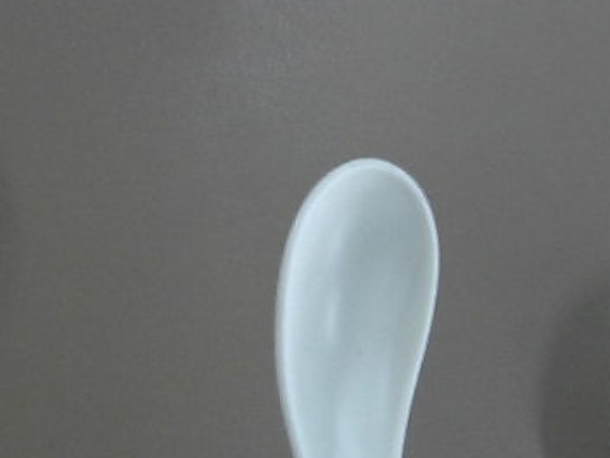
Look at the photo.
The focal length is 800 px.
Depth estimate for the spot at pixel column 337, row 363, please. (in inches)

approximately 6.8 inches

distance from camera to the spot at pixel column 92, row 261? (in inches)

approximately 11.0 inches

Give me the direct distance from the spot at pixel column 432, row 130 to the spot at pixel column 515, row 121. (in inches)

approximately 1.7 inches

